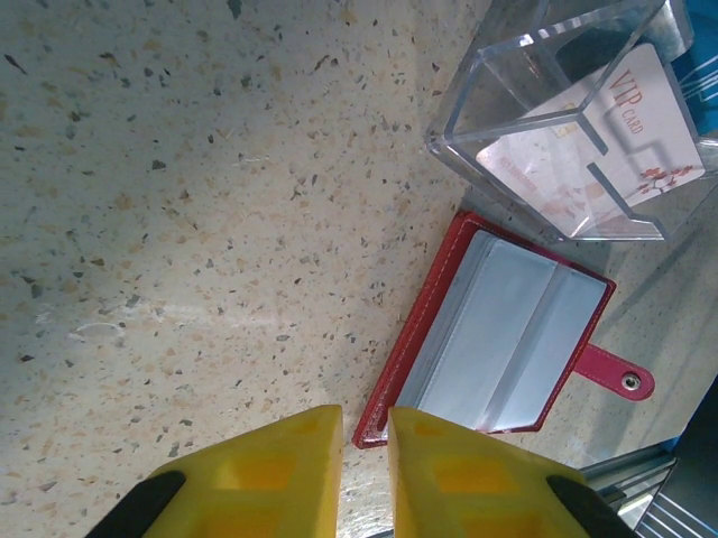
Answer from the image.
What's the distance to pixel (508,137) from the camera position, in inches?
The camera is 5.4 inches from pixel (508,137).
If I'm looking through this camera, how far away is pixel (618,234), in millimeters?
Looks like 180 millimeters.
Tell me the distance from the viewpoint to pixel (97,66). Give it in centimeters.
8.8 centimeters or so.
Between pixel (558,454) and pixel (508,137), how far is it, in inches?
roughly 11.6 inches
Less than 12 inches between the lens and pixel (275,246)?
Yep
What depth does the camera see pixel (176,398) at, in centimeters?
It's roughly 12.7 centimeters from the lens.
